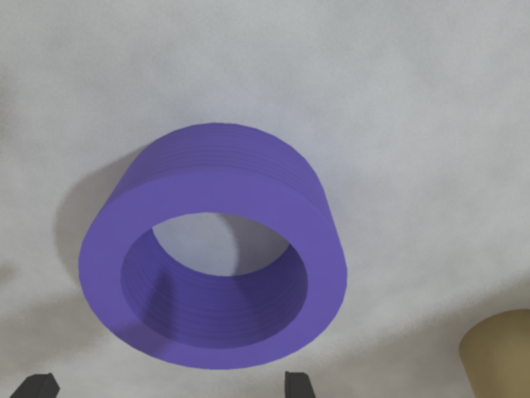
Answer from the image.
What is the depth gap between the gripper fingertips and the roll of tape located at (198, 302), along the approach direction only?
Answer: 7.1 cm.
Point (37, 323), left of the hand or right of it?
Answer: Left.
Side offset from my fingertips to point (394, 133)?
Answer: Right 8.6 cm.
